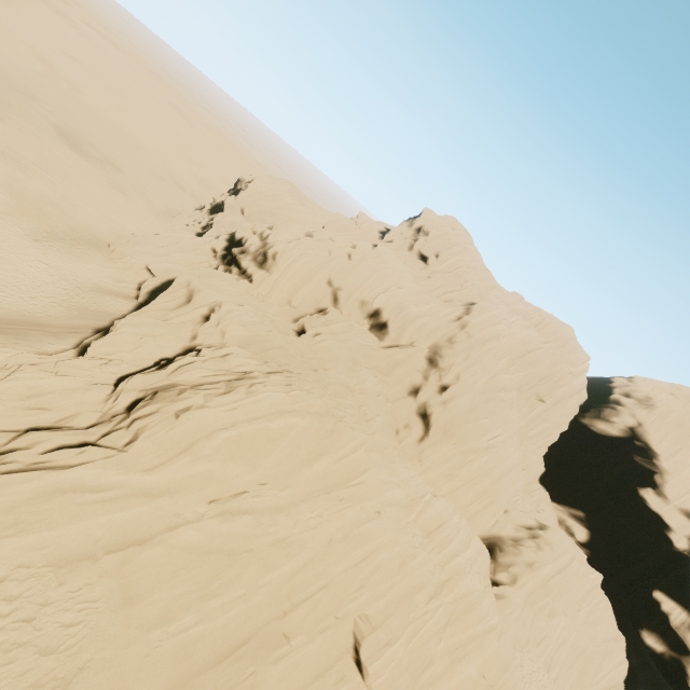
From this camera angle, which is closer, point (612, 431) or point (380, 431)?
point (380, 431)

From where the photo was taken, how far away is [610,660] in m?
27.4

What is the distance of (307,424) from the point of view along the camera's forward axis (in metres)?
15.9

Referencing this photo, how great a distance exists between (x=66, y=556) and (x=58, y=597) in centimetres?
98

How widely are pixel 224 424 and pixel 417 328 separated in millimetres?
21249

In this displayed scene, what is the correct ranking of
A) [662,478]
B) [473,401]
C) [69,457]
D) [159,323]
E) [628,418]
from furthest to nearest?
1. [628,418]
2. [662,478]
3. [473,401]
4. [159,323]
5. [69,457]

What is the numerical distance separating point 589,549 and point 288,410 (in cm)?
3748

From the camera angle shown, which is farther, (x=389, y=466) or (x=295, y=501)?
(x=389, y=466)

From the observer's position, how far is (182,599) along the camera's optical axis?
11727 mm

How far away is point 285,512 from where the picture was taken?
50.2 ft

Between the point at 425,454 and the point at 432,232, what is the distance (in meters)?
25.8

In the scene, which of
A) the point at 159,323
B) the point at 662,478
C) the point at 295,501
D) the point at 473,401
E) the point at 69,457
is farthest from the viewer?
the point at 662,478

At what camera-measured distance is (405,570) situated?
1817cm

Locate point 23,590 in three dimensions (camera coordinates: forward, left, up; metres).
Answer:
(9.14, 8.53, -6.50)

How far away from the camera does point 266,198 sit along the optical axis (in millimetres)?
53812

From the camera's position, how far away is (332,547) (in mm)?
15672

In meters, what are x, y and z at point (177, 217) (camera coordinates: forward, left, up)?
(54.56, 26.51, 20.21)

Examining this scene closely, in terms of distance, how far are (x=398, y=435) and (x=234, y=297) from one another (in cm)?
1715

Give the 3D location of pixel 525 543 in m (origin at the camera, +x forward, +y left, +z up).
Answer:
(28.02, -14.66, -16.15)

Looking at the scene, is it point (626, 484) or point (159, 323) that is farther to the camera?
point (626, 484)

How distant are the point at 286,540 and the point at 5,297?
87.0ft

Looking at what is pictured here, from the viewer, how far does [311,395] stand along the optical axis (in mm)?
16266

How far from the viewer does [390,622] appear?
16.9 meters
